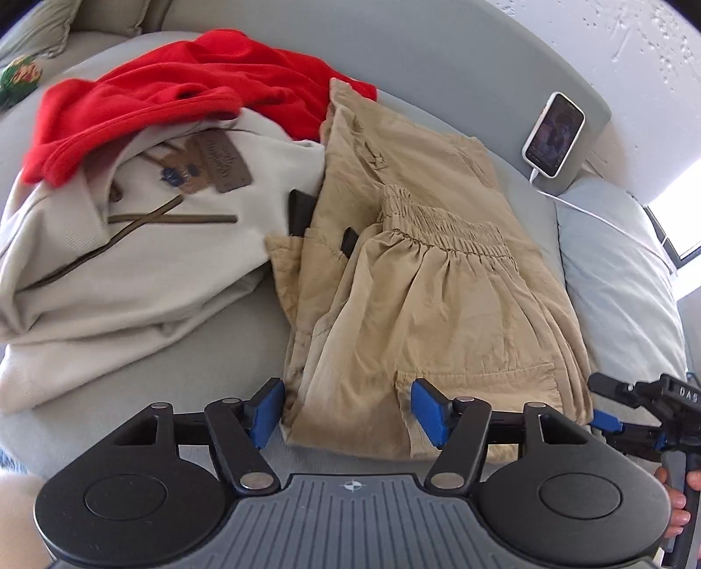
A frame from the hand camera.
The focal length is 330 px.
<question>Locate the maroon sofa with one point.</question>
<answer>No maroon sofa in view, so I can't say.</answer>
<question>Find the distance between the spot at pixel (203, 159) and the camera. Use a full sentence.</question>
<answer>From the lens, the spot at pixel (203, 159) is about 154 mm away.</answer>
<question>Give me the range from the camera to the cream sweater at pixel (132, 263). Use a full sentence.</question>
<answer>The depth of the cream sweater at pixel (132, 263) is 128 mm.</answer>
